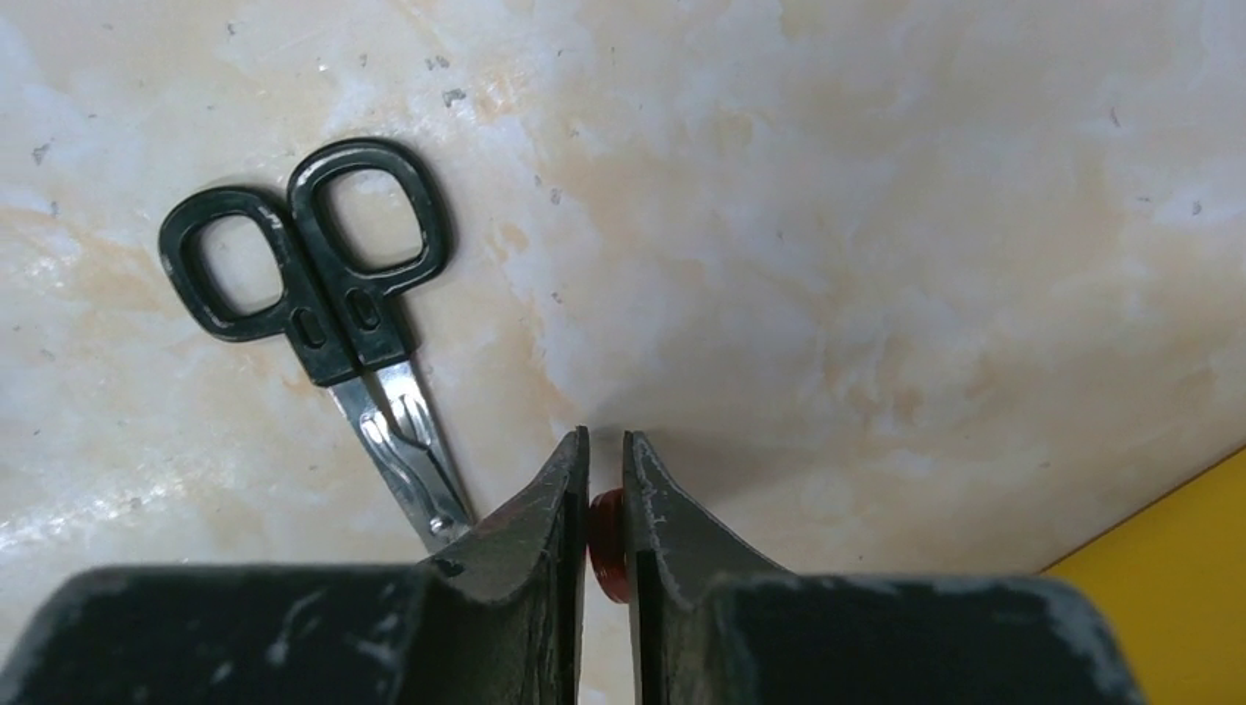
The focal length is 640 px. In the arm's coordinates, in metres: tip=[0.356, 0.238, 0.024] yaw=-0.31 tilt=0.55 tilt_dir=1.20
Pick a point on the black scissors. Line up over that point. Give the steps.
Black scissors: pixel (331, 294)
Where the gripper would land: (606, 432)
Offset right in the picture ≈ -0.059 m
Offset up in the picture ≈ 0.035 m
Picture right, in the arm's axes = (cos(yaw), sin(yaw)) = (cos(-0.31), sin(-0.31)) = (0.952, -0.305)
Picture up, in the arm's axes = (-sin(yaw), cos(yaw)) = (0.305, 0.952)
Move = offset right * picture right + offset up * picture up = -0.059 * (0.952, -0.305) + 0.035 * (0.305, 0.952) = (-0.045, 0.051) m
Goal = tip + move = (0.356, 0.238) + (-0.045, 0.051) = (0.311, 0.289) m
Distance to move = sqrt((-0.045)^2 + 0.051^2) = 0.068 m
Lined up to begin with (within 0.02 m)? 0.068 >= 0.02, so no
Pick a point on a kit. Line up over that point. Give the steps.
Kit: pixel (1176, 589)
Where the gripper would land: (606, 432)
Offset right in the picture ≈ 0.128 m
Offset up in the picture ≈ -0.026 m
Picture right, in the arm's axes = (cos(yaw), sin(yaw)) = (cos(-0.31), sin(-0.31)) = (0.952, -0.305)
Picture up, in the arm's axes = (-sin(yaw), cos(yaw)) = (0.305, 0.952)
Move = offset right * picture right + offset up * picture up = 0.128 * (0.952, -0.305) + (-0.026) * (0.305, 0.952) = (0.114, -0.064) m
Goal = tip + move = (0.356, 0.238) + (0.114, -0.064) = (0.470, 0.174) m
Distance to move = sqrt(0.114^2 + (-0.064)^2) = 0.131 m
Lined up to begin with (within 0.02 m)? 0.131 >= 0.02, so no
